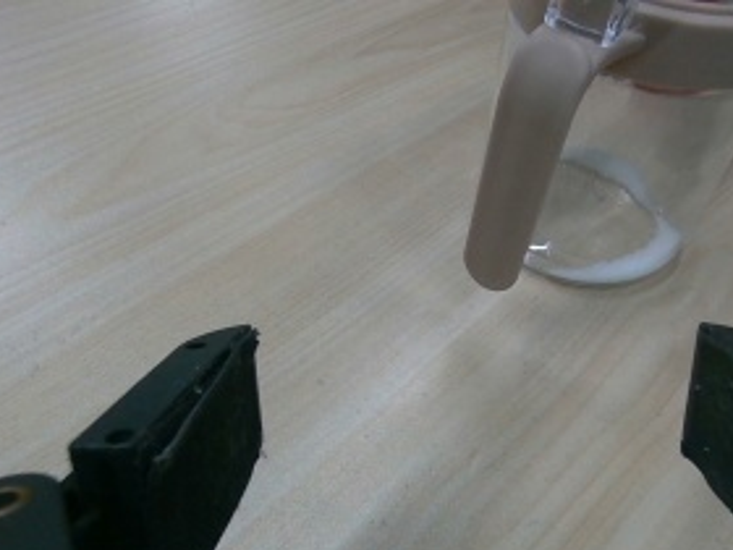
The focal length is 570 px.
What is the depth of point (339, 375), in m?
0.17
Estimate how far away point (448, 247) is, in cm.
20.9
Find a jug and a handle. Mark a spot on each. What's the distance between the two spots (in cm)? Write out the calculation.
Jug: at (640, 79), depth ≈ 13.9 cm
Handle: at (558, 58), depth ≈ 12.2 cm
Difference in the image plane ≈ 2.4 cm
Depth difference = 13.9 - 12.2 = 1.7 cm
Total distance = sqrt(difference in the image plane^2 + depth difference^2) = sqrt(2.4^2 + 1.7^2) = 2.9 cm
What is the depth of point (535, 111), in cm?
12.7
